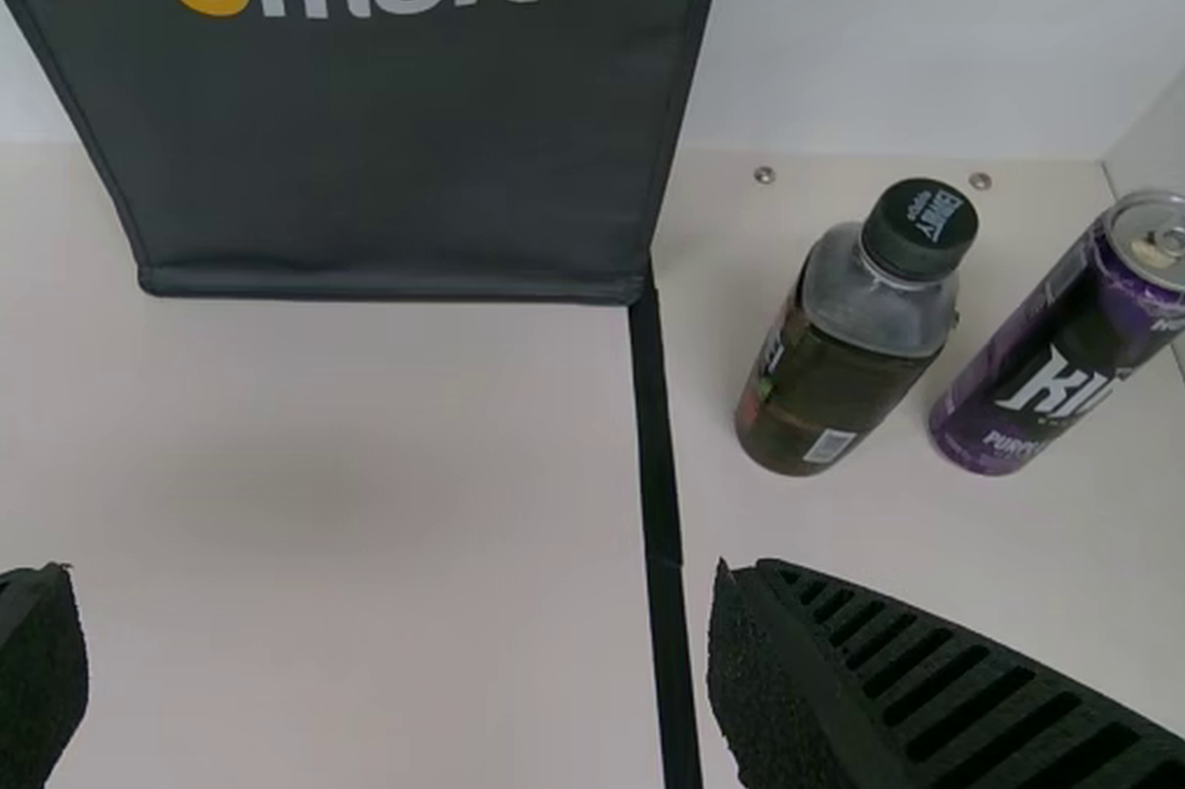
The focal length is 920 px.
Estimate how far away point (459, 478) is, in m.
0.492
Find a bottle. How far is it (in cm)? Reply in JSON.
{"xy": [853, 329], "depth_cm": 38.6}
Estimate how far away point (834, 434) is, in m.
0.445
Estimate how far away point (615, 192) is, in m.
0.474
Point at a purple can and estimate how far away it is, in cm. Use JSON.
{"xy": [1076, 333], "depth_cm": 39.5}
